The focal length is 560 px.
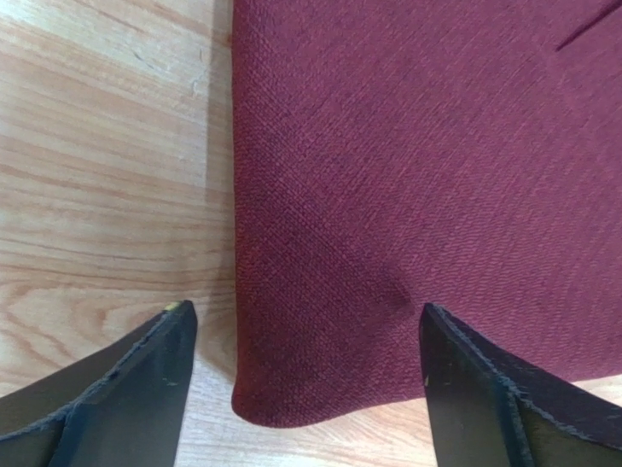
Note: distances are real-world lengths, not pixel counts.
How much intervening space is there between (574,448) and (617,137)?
0.617 feet

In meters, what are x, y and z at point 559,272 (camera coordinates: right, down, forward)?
(0.095, 0.015, 0.212)

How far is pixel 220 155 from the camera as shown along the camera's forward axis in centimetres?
15.3

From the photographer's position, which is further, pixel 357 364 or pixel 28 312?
pixel 357 364

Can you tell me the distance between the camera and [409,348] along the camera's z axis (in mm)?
176

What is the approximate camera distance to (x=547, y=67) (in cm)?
19.5

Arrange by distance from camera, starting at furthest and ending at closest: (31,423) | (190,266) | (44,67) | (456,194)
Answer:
(456,194) > (190,266) > (44,67) > (31,423)

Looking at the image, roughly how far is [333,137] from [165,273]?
61 mm

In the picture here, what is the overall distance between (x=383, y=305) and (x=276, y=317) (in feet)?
0.118

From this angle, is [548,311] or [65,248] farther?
[548,311]

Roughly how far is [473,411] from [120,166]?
0.334 feet

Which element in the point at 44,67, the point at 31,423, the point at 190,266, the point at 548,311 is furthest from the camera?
the point at 548,311

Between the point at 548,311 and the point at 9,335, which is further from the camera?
the point at 548,311

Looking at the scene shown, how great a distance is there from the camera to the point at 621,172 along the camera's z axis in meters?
0.220

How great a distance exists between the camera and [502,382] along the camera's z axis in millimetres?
91

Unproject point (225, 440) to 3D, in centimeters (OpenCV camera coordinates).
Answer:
(-2.7, 6.6, 17.4)

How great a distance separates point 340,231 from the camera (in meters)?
0.165

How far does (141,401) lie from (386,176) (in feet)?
0.332

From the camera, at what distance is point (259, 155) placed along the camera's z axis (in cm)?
15.2

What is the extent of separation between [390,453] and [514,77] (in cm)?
14.3

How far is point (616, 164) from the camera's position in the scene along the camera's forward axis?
0.218m

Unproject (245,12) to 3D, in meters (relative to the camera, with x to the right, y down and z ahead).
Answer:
(-0.017, -0.057, 0.144)

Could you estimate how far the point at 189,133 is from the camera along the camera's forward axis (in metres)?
0.148
